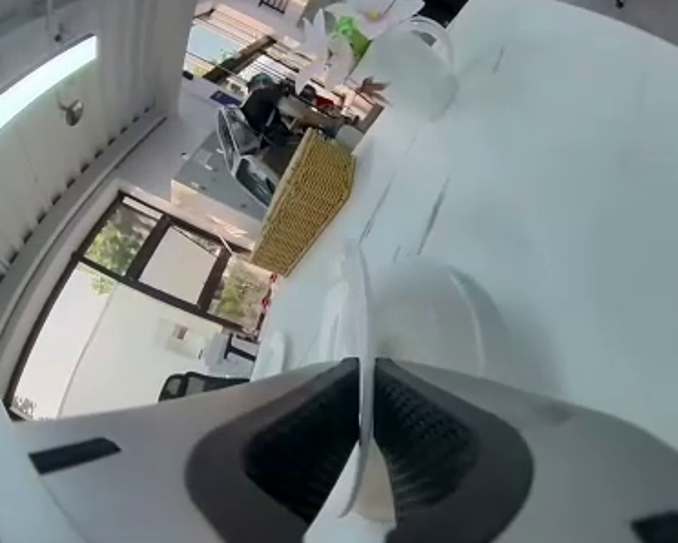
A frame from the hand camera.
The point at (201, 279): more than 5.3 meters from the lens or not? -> No.
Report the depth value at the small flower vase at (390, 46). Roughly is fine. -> 0.18 meters.
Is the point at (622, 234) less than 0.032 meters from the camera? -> No.
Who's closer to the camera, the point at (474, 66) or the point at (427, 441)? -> The point at (427, 441).
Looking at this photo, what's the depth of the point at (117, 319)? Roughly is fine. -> 2.49 meters.
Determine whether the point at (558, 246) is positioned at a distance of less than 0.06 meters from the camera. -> No.
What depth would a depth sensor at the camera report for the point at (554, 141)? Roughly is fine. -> 0.11 meters.
